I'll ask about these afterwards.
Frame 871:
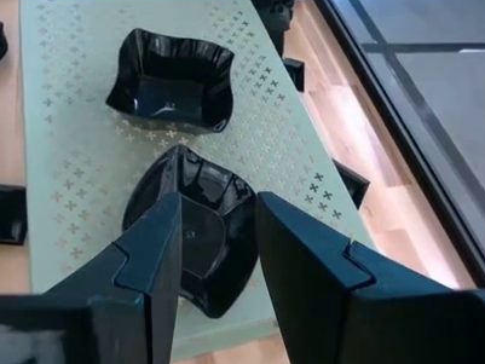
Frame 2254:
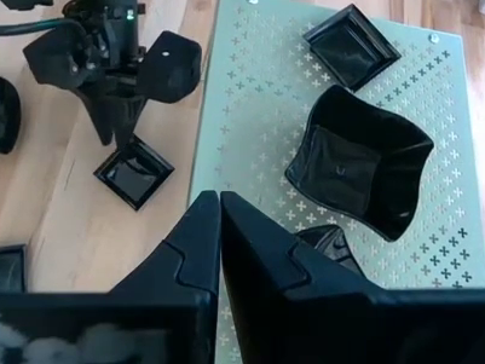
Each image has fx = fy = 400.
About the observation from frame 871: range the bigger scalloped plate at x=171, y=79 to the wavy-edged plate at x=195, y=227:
14 centimetres
